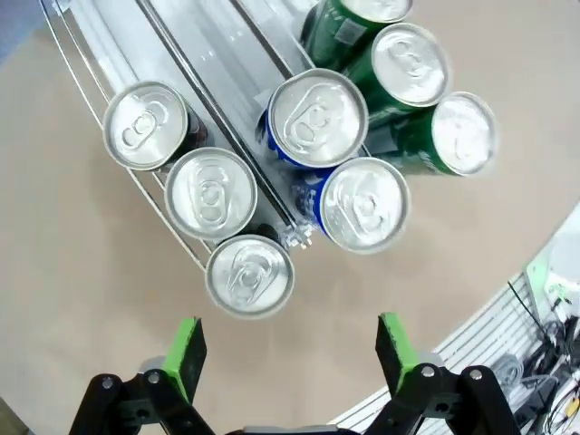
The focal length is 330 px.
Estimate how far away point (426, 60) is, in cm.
16.5
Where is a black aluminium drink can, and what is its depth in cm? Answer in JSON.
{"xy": [151, 127], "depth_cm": 16.6}
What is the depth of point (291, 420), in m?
0.349
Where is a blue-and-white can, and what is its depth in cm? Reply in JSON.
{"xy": [357, 201], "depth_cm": 17.0}
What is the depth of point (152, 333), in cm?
31.3
